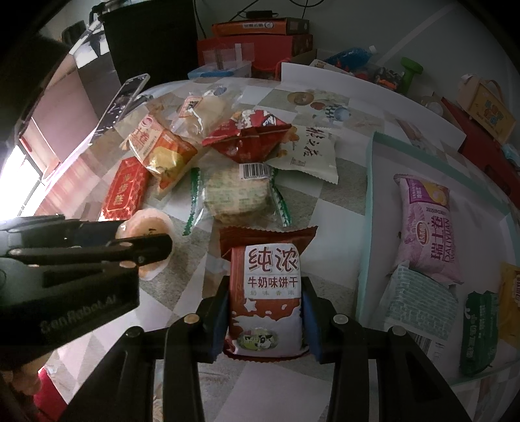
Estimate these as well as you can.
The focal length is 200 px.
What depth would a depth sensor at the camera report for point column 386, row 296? Around 105 mm.
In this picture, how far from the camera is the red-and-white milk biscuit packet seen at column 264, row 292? Around 99 mm.
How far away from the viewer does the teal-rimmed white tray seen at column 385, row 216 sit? Around 150 mm.
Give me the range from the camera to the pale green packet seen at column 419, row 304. Around 88 mm.
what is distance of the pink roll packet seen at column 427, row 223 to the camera Around 108 mm.
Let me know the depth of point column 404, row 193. Around 136 mm.
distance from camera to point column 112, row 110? Around 238 mm.
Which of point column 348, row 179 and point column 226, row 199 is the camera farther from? Point column 348, row 179.
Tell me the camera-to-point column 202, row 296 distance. Around 126 mm.
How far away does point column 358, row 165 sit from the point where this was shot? Around 186 mm.
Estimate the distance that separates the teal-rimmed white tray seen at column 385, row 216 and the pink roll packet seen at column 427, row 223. Around 44 mm.
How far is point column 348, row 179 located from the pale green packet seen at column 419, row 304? Around 128 mm.
